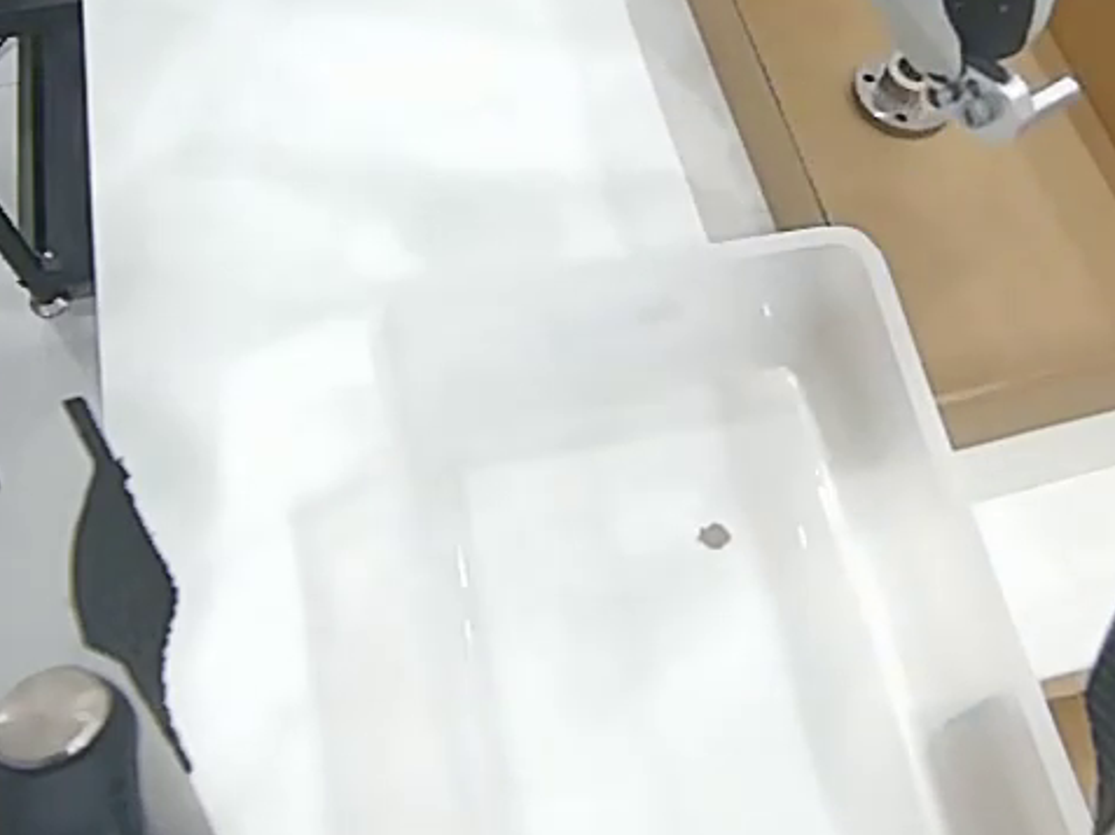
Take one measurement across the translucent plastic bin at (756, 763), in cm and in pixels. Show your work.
Actual size ≈ 21.3 cm
Edges: (434, 704), (1006, 610)
Size in pixels = √((1006 − 434)² + (704 − 610)²) = 580 px
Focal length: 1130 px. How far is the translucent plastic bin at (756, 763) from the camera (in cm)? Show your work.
Depth = focal length × actual size ÷ size in pixels = 1130 × 21.3 ÷ 580 = 41.5 cm
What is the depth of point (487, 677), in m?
0.43
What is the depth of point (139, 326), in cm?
46.9
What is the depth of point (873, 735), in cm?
43.7
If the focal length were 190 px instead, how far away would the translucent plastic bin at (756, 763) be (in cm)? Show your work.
Depth = focal length × actual size ÷ size in pixels = 190 × 21.3 ÷ 580 = 7.0 cm
